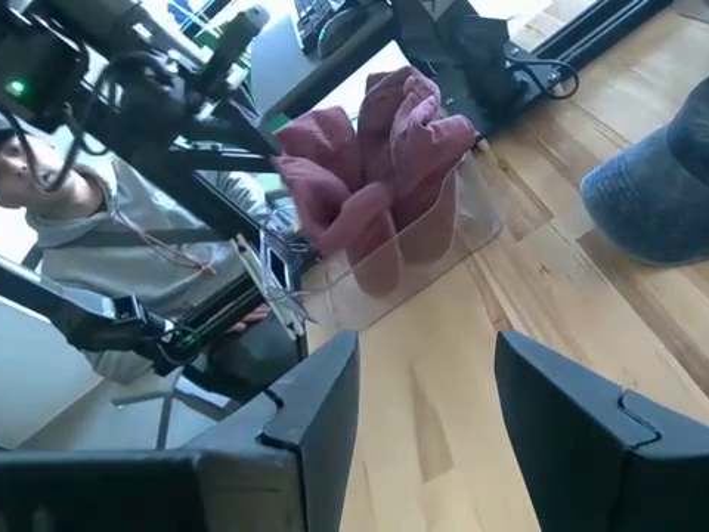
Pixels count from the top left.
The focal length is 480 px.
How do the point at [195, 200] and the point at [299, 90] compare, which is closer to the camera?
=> the point at [195, 200]
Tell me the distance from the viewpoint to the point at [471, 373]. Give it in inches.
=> 16.4 inches
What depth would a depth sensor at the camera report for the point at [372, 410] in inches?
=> 18.3 inches
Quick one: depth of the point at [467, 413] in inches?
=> 15.6 inches
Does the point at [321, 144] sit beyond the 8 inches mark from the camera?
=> yes
